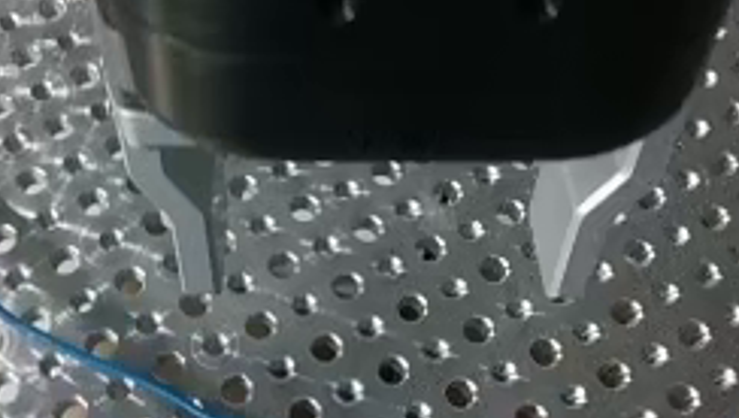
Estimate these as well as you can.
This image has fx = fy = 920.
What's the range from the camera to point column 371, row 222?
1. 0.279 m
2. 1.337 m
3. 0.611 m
1. 0.279 m
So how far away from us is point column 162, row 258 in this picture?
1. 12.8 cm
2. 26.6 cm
2. 26.6 cm
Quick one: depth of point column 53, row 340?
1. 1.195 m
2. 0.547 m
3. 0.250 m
3. 0.250 m
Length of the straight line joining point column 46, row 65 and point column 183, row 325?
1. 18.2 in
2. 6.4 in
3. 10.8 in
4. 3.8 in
4. 3.8 in
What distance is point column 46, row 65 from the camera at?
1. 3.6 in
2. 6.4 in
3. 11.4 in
3. 11.4 in
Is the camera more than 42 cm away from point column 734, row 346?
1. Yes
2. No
2. No
